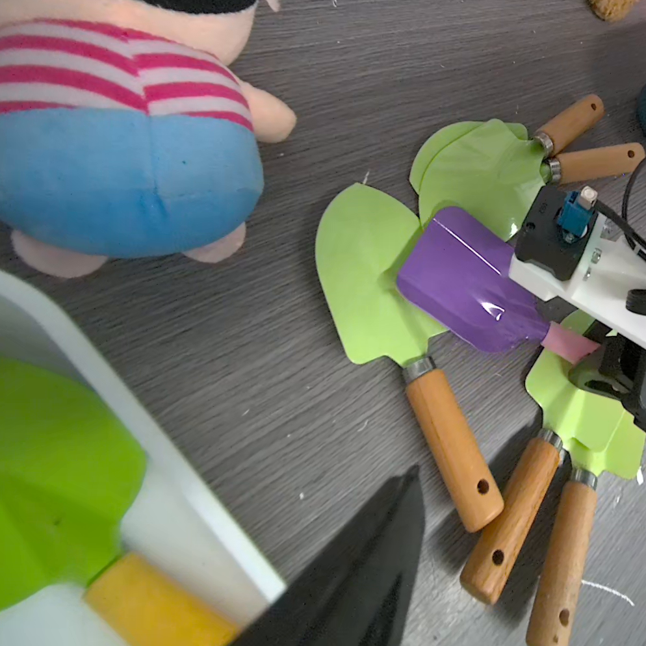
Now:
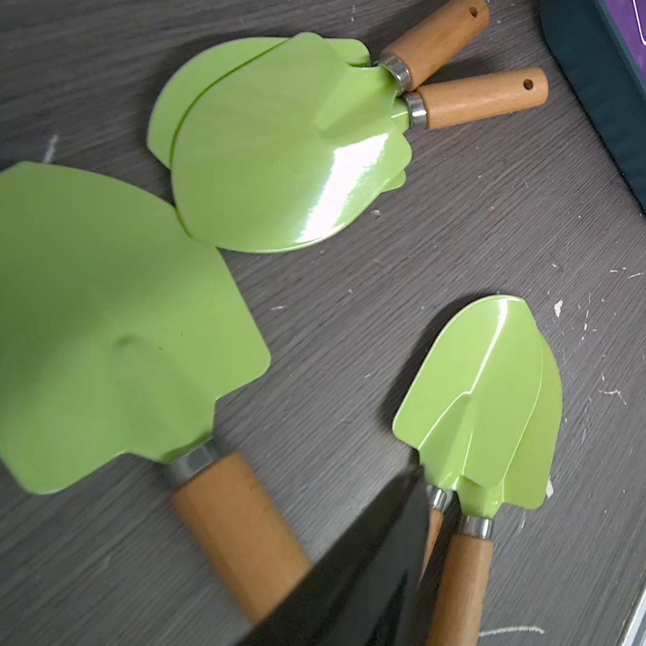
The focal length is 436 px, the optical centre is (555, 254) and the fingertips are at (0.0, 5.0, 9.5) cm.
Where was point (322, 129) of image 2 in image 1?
[500, 174]
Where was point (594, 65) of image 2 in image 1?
out of view
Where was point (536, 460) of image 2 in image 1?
[630, 445]
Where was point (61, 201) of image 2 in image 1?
[371, 204]
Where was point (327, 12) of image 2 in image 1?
[502, 108]
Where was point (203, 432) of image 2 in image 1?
[423, 353]
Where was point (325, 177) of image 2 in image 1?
[499, 205]
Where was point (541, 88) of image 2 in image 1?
[640, 157]
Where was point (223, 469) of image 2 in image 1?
[436, 375]
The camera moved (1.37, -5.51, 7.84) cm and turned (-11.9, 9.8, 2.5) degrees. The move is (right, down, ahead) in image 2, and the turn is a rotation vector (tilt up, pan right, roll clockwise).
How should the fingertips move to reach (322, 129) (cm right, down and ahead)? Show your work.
Match in image 1: (500, 174)
Lens distortion: small
Corrected for the turn = (500, 174) rotated by (11.9, -9.8, -2.5) degrees = (409, 74)
Parallax in x = 409 - 322 = 87 px
Pixels from centre = 409 - 555 = -146 px
Depth = (focal length * move right - pixels from centre * move ahead) / parallax = (436 * 1.37 - (-146) * 7.84) / 87 = (597.32 - (-1144.64)) / 87 = 1741.96 / 87 = 20.0 cm
Right of the camera: about -10.8 cm
Down from the camera: about -5.4 cm
Offset = (right, down, depth) - fingertips = (-10.8, -5.4, 20.0) - (0.0, 5.0, 9.5) = (-10.8, -10.4, 10.5) cm
Between the fingers? no
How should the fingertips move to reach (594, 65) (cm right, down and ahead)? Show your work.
Match in image 1: out of view, so can't triangulate
Depth: about 29.9 cm
Right of the camera: about 2.6 cm
Down from the camera: about -12.1 cm
Offset = (right, down, depth) - fingertips = (2.6, -12.1, 29.9) - (0.0, 5.0, 9.5) = (2.6, -17.1, 20.4) cm
Between the fingers? no
